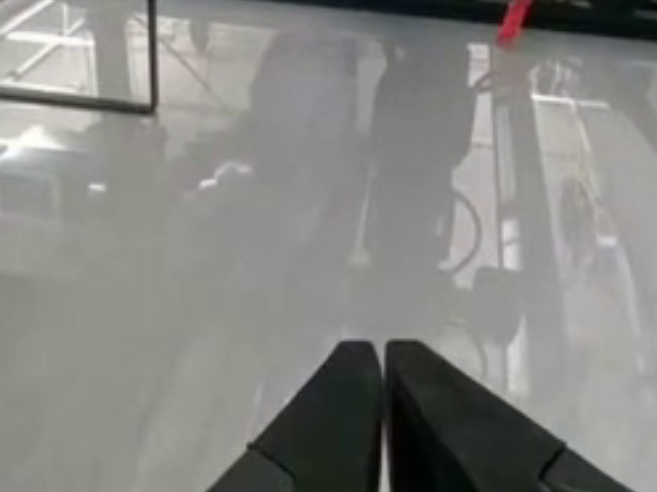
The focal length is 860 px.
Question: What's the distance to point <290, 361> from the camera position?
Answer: 336 mm.

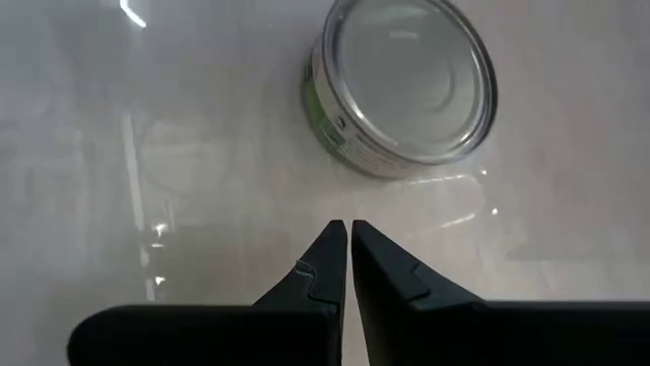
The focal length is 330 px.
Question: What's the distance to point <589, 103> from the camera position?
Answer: 237 mm.

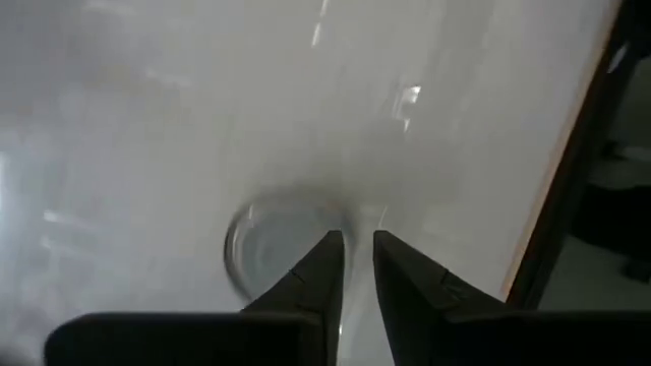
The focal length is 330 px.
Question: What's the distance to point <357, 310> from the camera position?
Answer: 258 mm.

